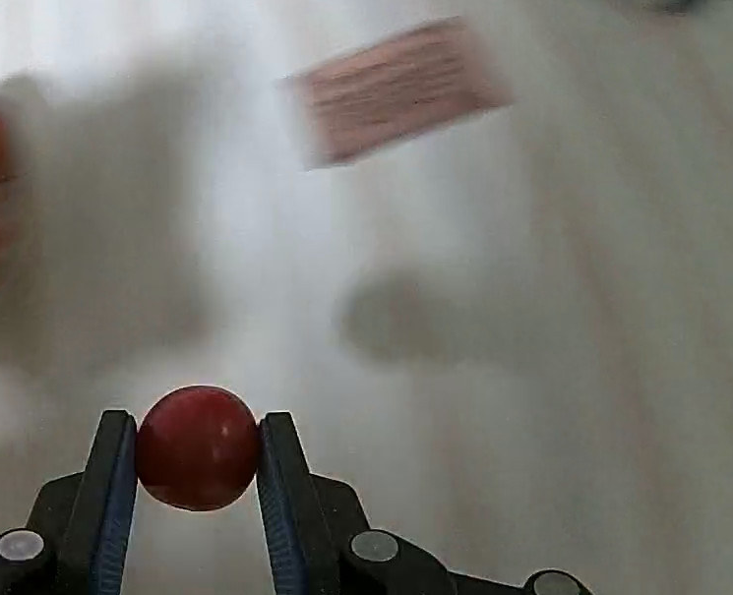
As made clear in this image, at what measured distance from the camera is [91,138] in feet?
0.863

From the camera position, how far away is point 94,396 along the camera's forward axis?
224 mm

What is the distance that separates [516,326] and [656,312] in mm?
51

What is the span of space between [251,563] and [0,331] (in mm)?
159

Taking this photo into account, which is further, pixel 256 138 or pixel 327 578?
pixel 256 138

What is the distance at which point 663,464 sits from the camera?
177 millimetres

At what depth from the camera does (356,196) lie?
22.5 cm

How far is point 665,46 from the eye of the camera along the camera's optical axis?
8.47 inches

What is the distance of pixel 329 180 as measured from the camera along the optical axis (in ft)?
0.753

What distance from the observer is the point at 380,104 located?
0.234 meters

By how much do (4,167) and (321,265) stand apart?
0.561 ft

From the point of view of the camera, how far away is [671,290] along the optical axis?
0.629 feet

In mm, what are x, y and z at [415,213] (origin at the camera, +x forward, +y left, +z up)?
(219, -18, 30)

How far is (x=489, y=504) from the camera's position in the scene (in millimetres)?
186

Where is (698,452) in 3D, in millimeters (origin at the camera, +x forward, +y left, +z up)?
(176, -113, -50)

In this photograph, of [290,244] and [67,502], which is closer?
[67,502]

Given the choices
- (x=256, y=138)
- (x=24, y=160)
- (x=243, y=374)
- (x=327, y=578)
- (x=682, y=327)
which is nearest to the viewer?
(x=327, y=578)

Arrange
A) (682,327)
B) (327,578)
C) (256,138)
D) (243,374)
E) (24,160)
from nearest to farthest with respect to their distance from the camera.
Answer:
1. (327,578)
2. (682,327)
3. (243,374)
4. (256,138)
5. (24,160)

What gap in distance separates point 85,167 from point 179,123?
2.05 inches

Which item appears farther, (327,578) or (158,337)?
(158,337)

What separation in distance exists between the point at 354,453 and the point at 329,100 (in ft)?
0.453

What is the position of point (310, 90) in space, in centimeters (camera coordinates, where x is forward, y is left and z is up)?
(24.3, 2.1, 8.5)

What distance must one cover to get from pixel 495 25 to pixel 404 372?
14.6cm
